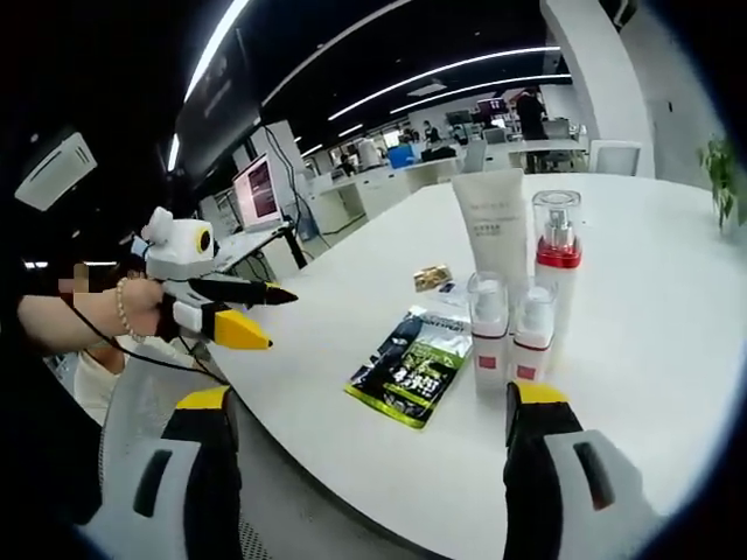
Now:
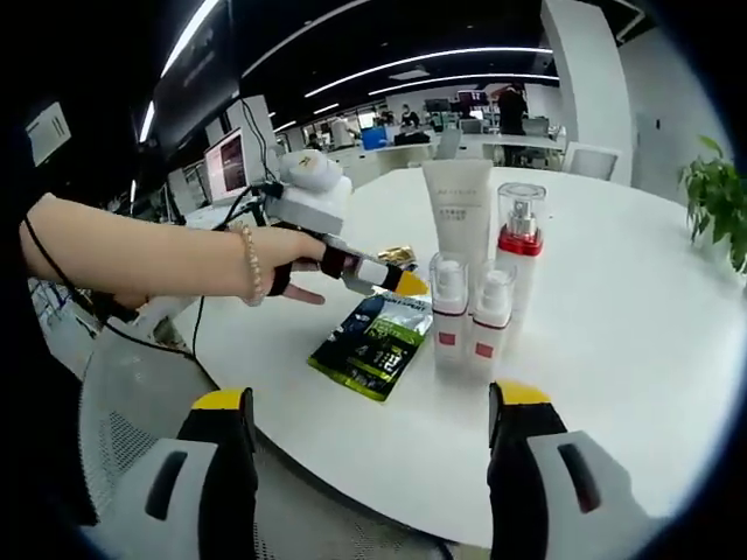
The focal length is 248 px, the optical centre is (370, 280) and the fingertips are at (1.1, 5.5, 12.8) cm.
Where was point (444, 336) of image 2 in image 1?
[484, 359]
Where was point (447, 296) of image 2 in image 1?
[487, 319]
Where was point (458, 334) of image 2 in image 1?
[498, 356]
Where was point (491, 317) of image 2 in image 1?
[533, 338]
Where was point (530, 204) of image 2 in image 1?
[566, 212]
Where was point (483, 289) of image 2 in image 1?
[524, 309]
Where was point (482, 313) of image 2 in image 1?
[523, 334]
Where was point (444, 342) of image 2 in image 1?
[484, 365]
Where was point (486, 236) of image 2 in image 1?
[523, 251]
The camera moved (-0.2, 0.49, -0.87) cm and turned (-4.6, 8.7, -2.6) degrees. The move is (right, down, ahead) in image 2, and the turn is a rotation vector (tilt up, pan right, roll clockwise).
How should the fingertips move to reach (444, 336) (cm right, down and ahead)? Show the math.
In image 1: (484, 359)
Lens distortion: too large to triangulate
Depth by eye ~ 20.5 cm
Right of the camera ~ 6.4 cm
Down from the camera ~ 4.9 cm
Offset = (right, down, depth) - fingertips = (6.4, 4.9, 20.5) - (1.1, 5.5, 12.8) = (5.3, -0.6, 7.7) cm
Would the fingertips close on that exact spot? no
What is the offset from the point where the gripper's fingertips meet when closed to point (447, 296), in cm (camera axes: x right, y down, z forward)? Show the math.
In image 1: (487, 319)
Lens distortion: small
With the camera's turn undone = (487, 319) rotated by (4.6, -8.7, 2.6) degrees = (442, 301)
Shift in x = 442 - 447 = -5 px, too small to triangulate
Depth by eye ~ 18.3 cm
Right of the camera ~ 5.9 cm
Down from the camera ~ 1.2 cm
Offset = (right, down, depth) - fingertips = (5.9, 1.2, 18.3) - (1.1, 5.5, 12.8) = (4.8, -4.3, 5.5) cm
Would the fingertips close on that exact spot? no
